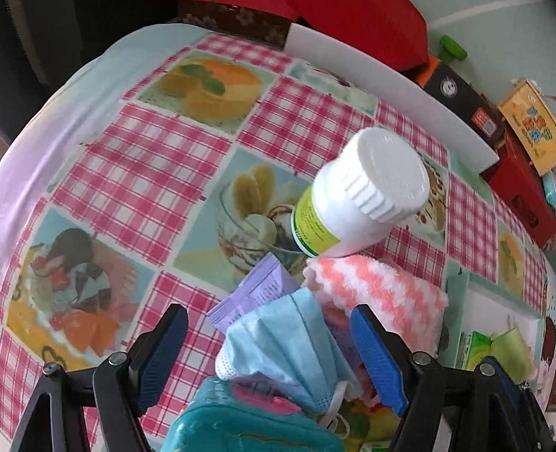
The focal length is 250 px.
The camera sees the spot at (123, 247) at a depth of 0.158 metres.
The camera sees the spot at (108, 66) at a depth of 0.214 metres.
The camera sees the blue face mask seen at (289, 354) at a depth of 0.125 metres.
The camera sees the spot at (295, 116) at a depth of 0.241 metres.
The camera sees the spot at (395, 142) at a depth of 0.120 metres.
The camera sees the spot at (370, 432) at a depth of 0.149 metres.
